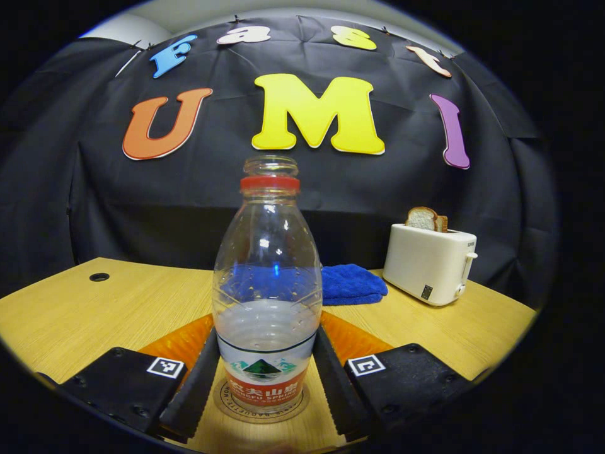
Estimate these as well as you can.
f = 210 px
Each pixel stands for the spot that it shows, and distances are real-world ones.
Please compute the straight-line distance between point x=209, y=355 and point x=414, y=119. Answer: approx 694 mm
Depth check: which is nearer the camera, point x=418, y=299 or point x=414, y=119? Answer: Going with point x=418, y=299.
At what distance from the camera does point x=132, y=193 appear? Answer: Roughly 371 mm.
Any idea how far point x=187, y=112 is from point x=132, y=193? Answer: They're about 294 mm apart.
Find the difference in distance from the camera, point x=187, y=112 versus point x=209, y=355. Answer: 316 mm.
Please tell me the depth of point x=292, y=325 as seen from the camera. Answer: Somewhere near 88 mm.
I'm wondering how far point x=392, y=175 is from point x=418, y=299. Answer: I'd say 323 mm.
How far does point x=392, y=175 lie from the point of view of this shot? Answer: Looks like 444 mm.
